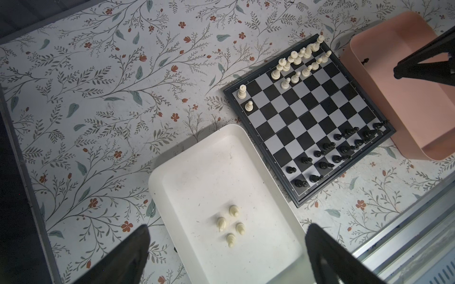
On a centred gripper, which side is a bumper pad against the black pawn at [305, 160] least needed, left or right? left
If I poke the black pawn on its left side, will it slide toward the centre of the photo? no
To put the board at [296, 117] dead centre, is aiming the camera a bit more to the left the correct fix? no
